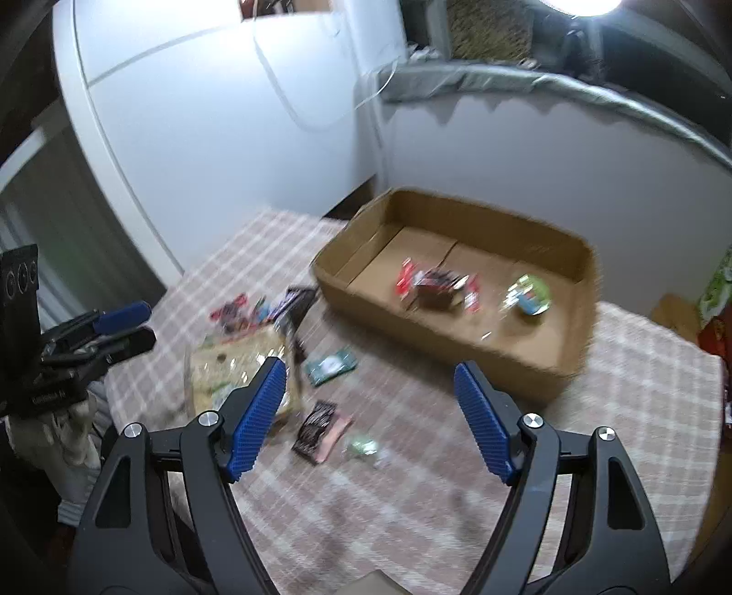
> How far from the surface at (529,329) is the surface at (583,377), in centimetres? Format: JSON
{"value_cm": 7.5}
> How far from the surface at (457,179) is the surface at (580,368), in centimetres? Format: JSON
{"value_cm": 64.0}
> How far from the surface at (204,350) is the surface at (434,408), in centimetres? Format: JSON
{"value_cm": 21.7}
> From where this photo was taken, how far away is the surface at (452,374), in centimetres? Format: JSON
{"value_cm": 23.2}
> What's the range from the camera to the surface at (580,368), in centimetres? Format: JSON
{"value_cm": 14.5}
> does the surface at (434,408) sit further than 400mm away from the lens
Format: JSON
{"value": false}
